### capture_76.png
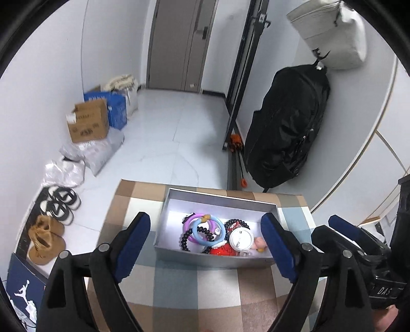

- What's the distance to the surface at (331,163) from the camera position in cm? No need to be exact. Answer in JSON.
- {"result_cm": 36}
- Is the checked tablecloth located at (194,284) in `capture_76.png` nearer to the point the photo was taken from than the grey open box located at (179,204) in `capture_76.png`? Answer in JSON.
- {"result": true}
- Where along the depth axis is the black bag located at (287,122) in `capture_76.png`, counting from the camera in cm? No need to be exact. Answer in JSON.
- {"result_cm": 39}
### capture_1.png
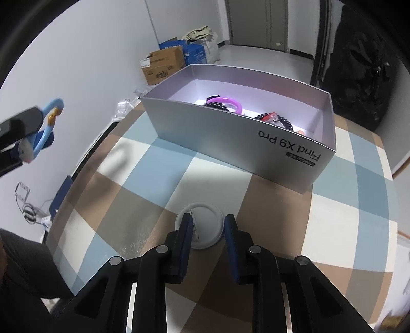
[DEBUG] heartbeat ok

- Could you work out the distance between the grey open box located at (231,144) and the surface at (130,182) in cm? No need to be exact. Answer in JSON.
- {"result_cm": 12}
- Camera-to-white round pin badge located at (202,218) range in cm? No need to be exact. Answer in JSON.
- {"result_cm": 13}
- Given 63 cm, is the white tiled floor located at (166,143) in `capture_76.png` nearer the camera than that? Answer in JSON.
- {"result": false}
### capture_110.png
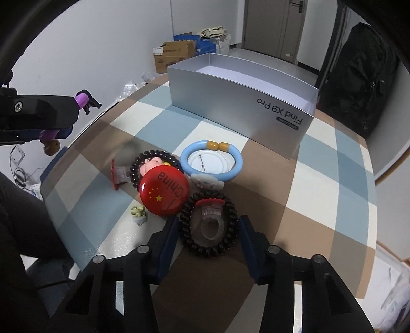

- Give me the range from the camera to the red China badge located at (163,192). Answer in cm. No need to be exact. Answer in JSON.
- {"result_cm": 12}
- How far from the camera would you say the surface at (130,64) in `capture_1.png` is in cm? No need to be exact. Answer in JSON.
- {"result_cm": 76}
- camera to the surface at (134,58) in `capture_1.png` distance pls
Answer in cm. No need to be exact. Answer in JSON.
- {"result_cm": 76}
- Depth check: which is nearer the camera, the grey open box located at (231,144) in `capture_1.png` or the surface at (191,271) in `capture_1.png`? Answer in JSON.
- {"result": "surface at (191,271) in `capture_1.png`"}
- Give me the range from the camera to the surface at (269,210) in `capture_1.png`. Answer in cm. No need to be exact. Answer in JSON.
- {"result_cm": 13}
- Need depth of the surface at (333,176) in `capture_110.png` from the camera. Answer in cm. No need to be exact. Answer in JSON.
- {"result_cm": 15}
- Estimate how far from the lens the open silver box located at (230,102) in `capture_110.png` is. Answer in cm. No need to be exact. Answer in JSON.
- {"result_cm": 15}
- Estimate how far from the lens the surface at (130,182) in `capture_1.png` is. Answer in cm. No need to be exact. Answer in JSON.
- {"result_cm": 16}
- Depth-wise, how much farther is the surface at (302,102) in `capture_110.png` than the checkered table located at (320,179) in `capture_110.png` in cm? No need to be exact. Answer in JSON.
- {"result_cm": 3}
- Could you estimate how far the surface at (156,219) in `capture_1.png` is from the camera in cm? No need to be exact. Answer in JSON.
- {"result_cm": 14}
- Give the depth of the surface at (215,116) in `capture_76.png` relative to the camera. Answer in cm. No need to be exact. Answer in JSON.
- {"result_cm": 164}
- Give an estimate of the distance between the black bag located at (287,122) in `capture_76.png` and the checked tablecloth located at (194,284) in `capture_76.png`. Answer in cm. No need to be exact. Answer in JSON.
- {"result_cm": 44}
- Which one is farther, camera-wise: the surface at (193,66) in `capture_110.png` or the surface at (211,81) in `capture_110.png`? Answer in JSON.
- {"result": "surface at (193,66) in `capture_110.png`"}
